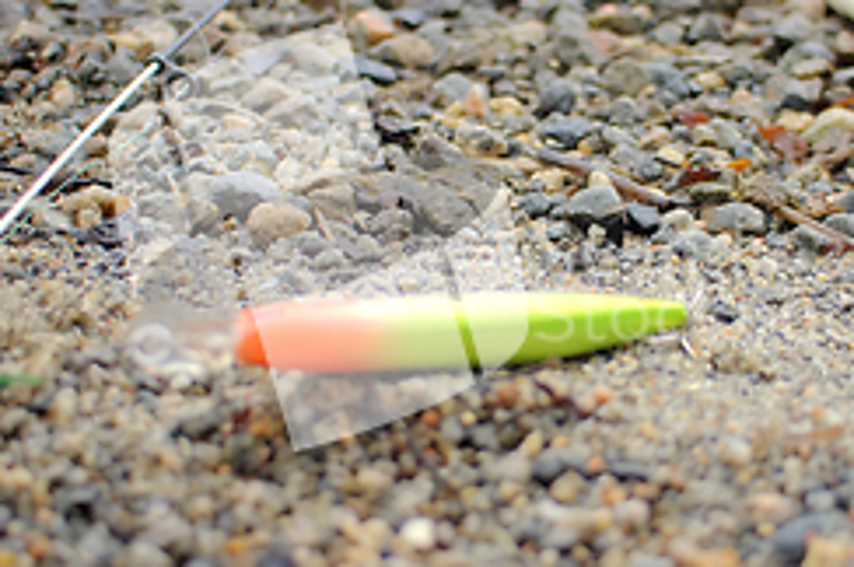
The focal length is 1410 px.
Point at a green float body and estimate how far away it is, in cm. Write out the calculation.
Pixel: (446, 330)
Opposite edges: (239, 341), (684, 320)
Span in the image = √((684 − 239)² + (341 − 320)²) = 445 px
Actual span ≈ 12.6 cm
Depth = focal length × actual span ÷ span in the image = 1410 × 12.6 ÷ 445 = 39.9 cm
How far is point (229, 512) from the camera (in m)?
0.352
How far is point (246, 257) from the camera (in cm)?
48.8
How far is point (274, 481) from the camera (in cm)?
36.5
